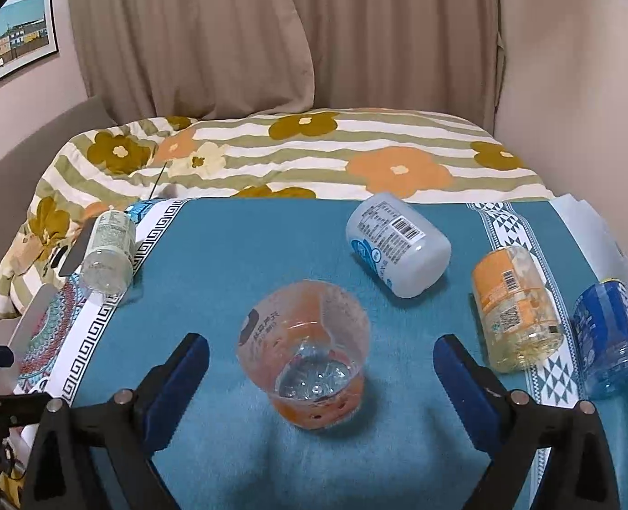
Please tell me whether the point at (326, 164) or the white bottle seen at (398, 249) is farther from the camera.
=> the point at (326, 164)
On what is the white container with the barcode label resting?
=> The white container is resting on a blue cloth with patterned borders.
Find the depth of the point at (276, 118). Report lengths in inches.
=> 42.1 inches
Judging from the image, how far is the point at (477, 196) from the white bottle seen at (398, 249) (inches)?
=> 22.2 inches
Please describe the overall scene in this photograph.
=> Several containers, some clear and one white, are arranged on a blue cloth with patterned borders, with two dark gripper fingers visible in the foreground. Behind them is striped fabric with a floral print in yellow and orange tones. Brown curtains hang in the background, and part of a framed picture is visible on the wall at the left.
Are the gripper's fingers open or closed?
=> They are open.
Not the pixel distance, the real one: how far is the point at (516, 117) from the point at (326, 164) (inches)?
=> 36.7 inches
